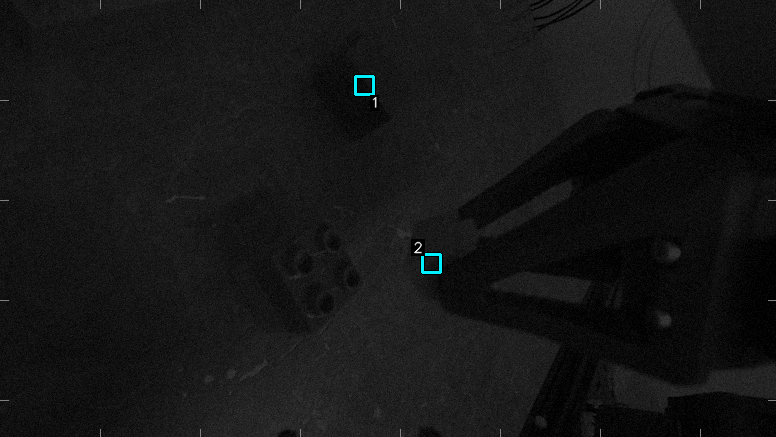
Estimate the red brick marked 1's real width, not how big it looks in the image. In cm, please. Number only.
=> 4.4
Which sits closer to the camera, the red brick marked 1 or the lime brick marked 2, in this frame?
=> lime brick
